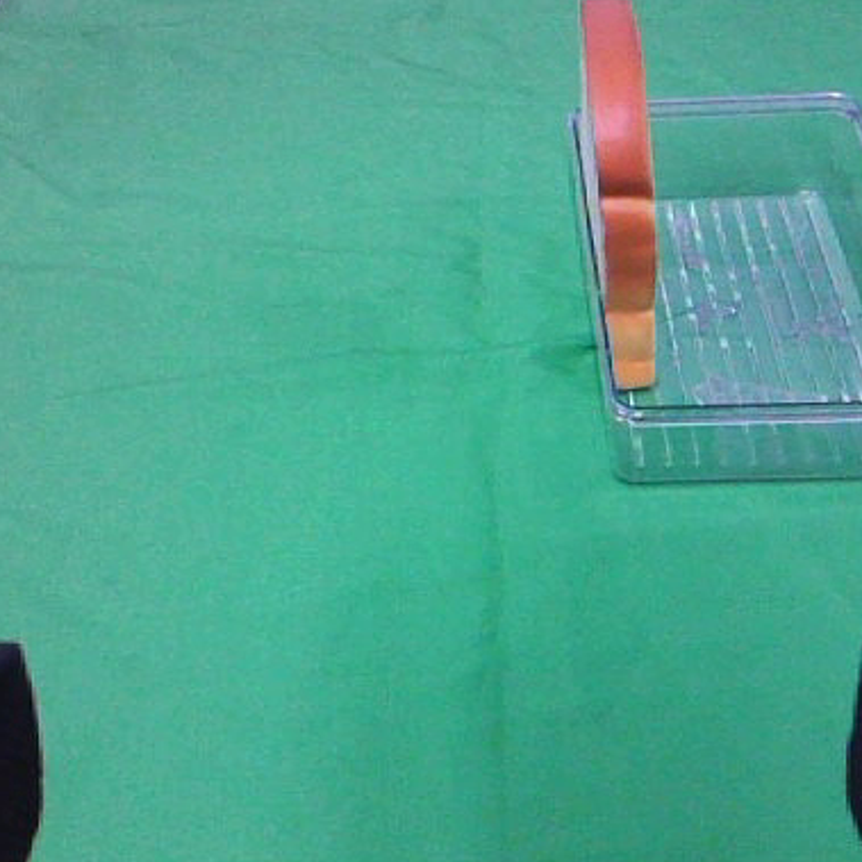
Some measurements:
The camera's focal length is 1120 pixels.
Prompt: Which horizontal and vertical shift centers the end effector on the slice located at (615, 83), in centimeters? No need to be exact.
Response: 7 centimetres right / 4 centimetres up

Prompt: Determine if the end effector, advanced 20 centimetres along its pointing direction, would still be short of the slice located at (615, 83).
Response: Yes

